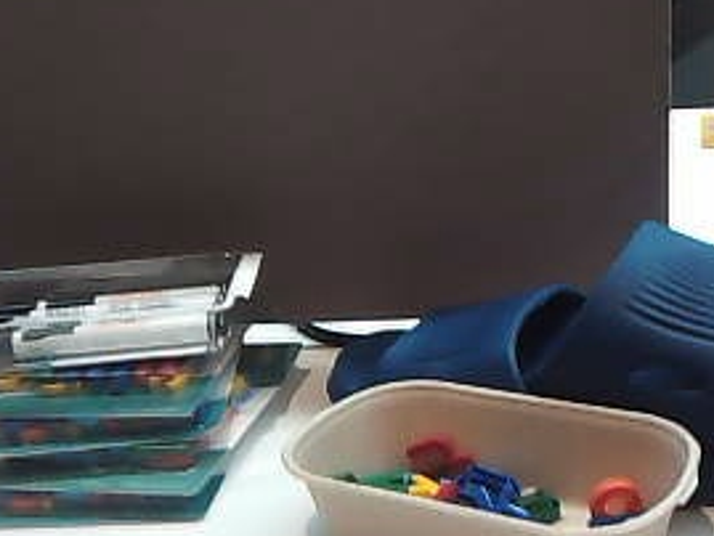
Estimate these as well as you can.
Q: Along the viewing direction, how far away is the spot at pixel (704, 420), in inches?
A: about 22 inches
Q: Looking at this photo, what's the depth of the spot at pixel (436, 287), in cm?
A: about 78 centimeters
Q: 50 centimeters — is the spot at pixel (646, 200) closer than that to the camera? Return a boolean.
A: false
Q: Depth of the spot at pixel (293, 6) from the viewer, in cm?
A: about 73 centimeters
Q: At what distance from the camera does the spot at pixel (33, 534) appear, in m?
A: about 0.61 meters
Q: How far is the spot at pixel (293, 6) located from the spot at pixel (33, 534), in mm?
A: about 331 millimeters
